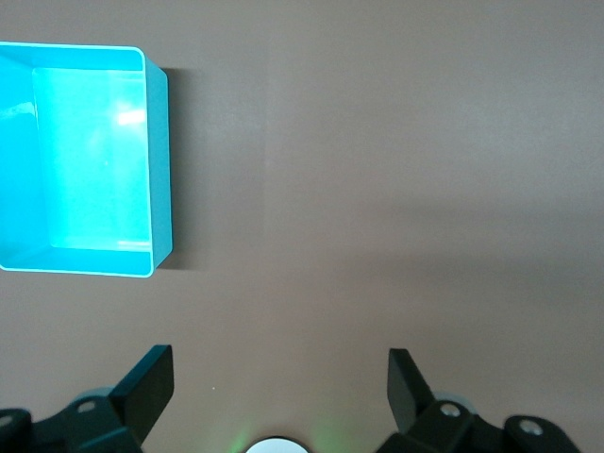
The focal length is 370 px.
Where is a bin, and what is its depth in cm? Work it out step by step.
Position in the image: (160, 170)
Edges: (86, 45), (86, 273)
Size in the image = 273 - 45 = 228 px
Real size ~ 32.8 cm
Depth = focal length * real size / size in the image = 370 * 32.8 / 228 = 53.2 cm
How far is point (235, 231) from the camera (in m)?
0.628
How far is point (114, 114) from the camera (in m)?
0.596
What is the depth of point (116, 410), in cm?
11.5
